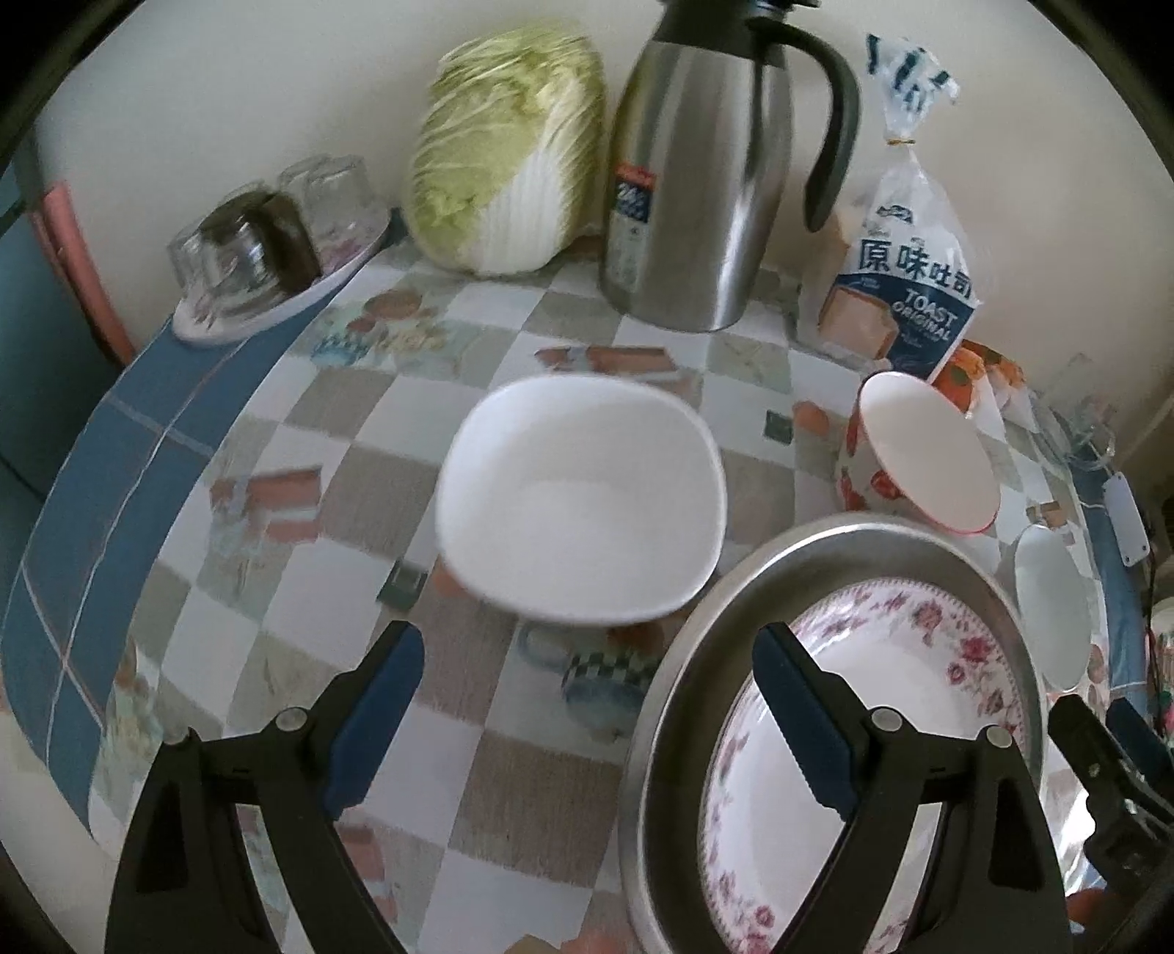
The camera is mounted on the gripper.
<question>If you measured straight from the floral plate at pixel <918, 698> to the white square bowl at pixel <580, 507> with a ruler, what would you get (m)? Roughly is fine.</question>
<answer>0.20 metres.</answer>
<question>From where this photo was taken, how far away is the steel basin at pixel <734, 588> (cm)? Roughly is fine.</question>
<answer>15 centimetres.</answer>
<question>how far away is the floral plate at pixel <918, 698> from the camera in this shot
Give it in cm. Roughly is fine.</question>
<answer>16 centimetres.</answer>
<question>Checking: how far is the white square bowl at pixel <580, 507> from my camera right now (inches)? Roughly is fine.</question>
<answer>9 inches.</answer>
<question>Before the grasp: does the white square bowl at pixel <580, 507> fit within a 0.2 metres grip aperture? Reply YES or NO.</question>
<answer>YES.</answer>
